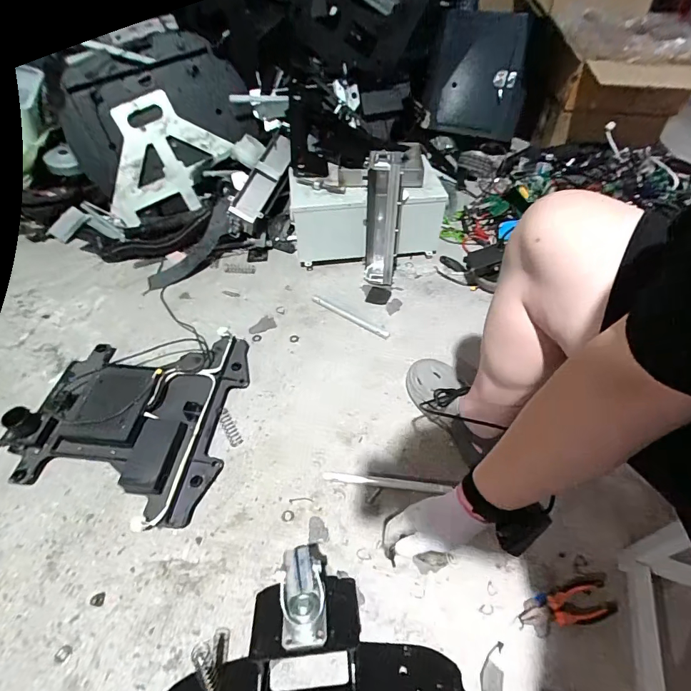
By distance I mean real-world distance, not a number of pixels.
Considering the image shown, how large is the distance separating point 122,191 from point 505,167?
126.7cm

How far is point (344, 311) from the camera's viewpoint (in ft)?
3.647

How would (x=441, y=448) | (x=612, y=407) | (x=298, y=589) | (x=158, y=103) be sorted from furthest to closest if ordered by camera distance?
1. (x=158, y=103)
2. (x=441, y=448)
3. (x=298, y=589)
4. (x=612, y=407)

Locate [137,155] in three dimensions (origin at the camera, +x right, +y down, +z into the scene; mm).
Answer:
(-615, -562, 1192)

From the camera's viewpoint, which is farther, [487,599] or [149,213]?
[149,213]

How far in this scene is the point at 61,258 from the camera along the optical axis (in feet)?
4.110

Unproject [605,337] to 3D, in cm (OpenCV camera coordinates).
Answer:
(24.3, -0.8, 37.7)

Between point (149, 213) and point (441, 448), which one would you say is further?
point (149, 213)

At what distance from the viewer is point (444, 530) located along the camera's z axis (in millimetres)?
519

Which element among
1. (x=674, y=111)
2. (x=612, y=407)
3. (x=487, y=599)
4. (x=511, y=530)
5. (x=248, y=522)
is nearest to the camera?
(x=612, y=407)

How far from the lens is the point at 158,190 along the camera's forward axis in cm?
124.2

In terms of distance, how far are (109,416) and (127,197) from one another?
739 mm

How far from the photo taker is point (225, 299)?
114.1cm

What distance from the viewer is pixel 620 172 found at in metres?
1.181

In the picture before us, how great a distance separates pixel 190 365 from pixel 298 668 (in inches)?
24.98

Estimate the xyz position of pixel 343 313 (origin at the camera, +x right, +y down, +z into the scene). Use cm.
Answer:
(-0.5, -8.7, 110.9)

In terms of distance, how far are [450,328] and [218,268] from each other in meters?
0.707

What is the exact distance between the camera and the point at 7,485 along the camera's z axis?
2.666 ft

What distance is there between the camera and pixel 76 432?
829 mm

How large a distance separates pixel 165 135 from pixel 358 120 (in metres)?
0.583

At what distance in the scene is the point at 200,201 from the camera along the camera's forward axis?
1257mm

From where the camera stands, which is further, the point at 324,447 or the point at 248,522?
the point at 324,447

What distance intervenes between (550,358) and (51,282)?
4.341 ft
